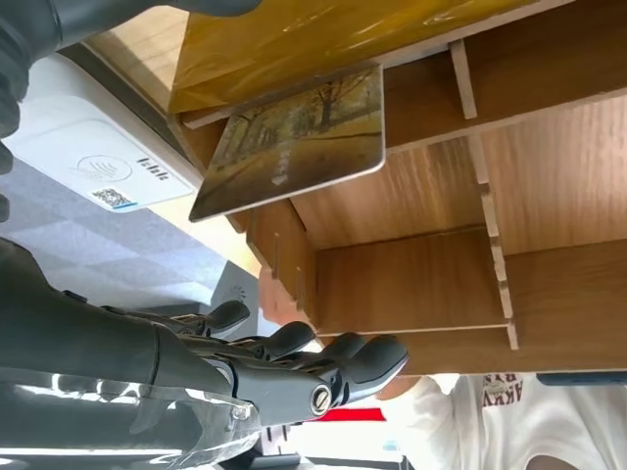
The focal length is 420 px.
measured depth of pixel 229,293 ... 59 inches
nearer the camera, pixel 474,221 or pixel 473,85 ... Pixel 473,85
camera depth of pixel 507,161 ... 8 inches
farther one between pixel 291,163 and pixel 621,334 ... Pixel 621,334
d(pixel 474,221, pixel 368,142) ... 6 inches
